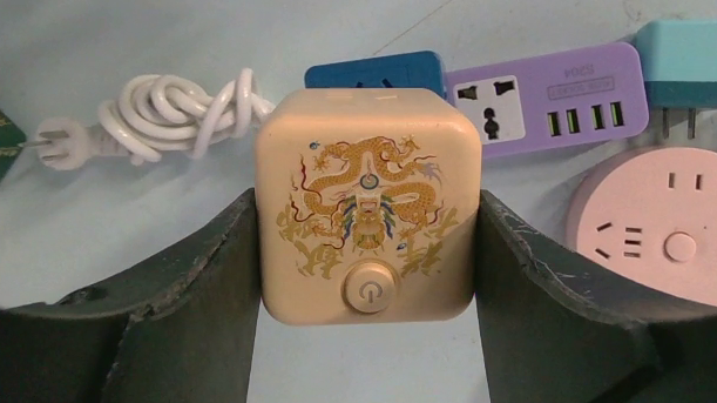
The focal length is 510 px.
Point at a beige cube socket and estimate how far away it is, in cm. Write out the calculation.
Position in the image: (367, 152)
Endpoints: (257, 206), (477, 206)
Size in pixels = 477 - 257 = 220 px
True size ≈ 5.4 cm
Depth = focal length * true size / size in pixels = 510 * 5.4 / 220 = 12.5 cm
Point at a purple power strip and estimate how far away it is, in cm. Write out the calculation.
Position in the image: (554, 100)
Endpoints: (539, 56), (555, 147)
Size in pixels = sqrt((555 - 539)^2 + (147 - 56)^2) = 92 px
True size ≈ 4.8 cm
Depth = focal length * true size / size in pixels = 510 * 4.8 / 92 = 26.6 cm
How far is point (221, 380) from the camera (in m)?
0.094
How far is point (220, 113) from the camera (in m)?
0.276
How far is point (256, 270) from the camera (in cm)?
12.1
